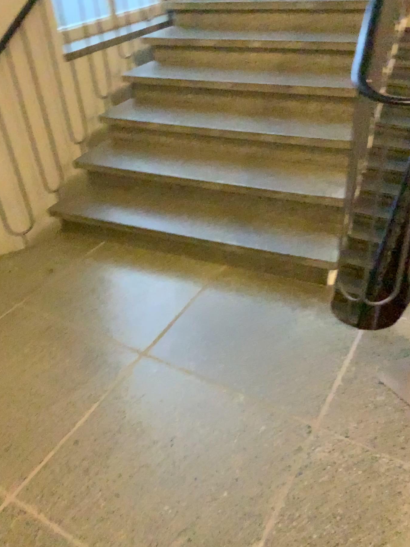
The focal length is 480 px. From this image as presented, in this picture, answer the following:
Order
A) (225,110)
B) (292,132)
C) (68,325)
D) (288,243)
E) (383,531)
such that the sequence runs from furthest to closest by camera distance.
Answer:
(225,110) → (292,132) → (288,243) → (68,325) → (383,531)

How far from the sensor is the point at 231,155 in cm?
268

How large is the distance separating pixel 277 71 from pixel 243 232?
119cm

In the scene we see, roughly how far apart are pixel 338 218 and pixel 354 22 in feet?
4.29

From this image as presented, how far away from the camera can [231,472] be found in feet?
4.87

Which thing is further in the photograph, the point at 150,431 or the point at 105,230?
the point at 105,230

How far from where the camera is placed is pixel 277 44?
296 cm

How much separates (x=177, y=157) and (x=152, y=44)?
1210mm

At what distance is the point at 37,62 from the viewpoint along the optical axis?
274 cm

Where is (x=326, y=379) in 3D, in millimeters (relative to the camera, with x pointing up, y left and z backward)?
(-389, -447, -1757)

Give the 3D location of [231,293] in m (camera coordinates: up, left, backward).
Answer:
(-0.09, -0.12, -2.20)

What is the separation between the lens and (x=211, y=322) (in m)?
2.05

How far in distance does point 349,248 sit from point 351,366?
527 mm

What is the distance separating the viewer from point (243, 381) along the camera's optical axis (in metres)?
1.77

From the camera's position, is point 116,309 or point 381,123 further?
point 116,309

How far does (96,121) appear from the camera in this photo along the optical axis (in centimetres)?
326

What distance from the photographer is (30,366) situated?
1.90m

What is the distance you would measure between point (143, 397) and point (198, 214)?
3.57 feet

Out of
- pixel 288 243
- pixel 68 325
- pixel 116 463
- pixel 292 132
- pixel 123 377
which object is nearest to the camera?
pixel 116 463

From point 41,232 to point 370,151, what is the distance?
6.21ft

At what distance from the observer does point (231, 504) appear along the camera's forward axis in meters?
1.40

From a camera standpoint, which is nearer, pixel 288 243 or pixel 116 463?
pixel 116 463

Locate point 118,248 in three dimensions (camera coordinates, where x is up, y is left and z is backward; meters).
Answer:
(0.14, 0.46, -2.56)
